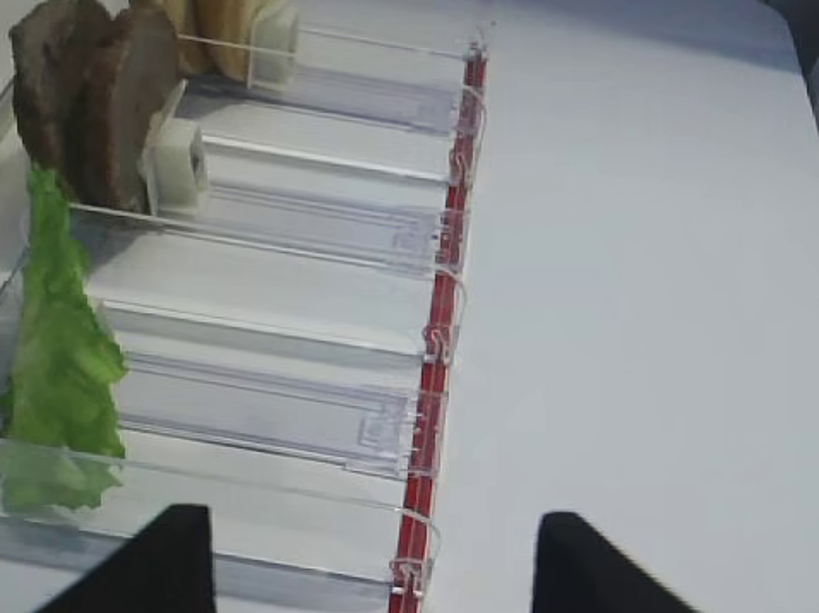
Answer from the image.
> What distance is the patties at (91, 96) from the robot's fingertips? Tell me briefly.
Measured at the fingertips, my distance to the patties at (91, 96) is 25.5 cm.
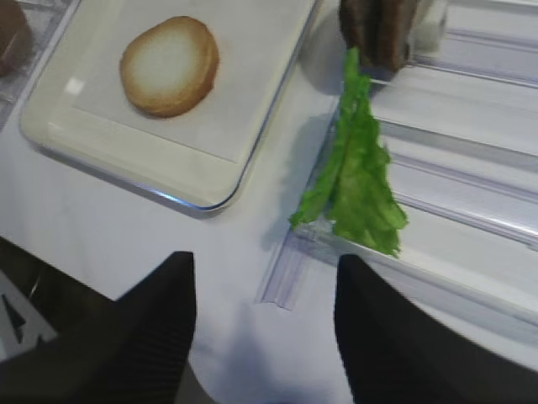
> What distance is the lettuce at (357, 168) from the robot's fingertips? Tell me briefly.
Measured at the fingertips, my distance to the lettuce at (357, 168) is 12.7 cm.
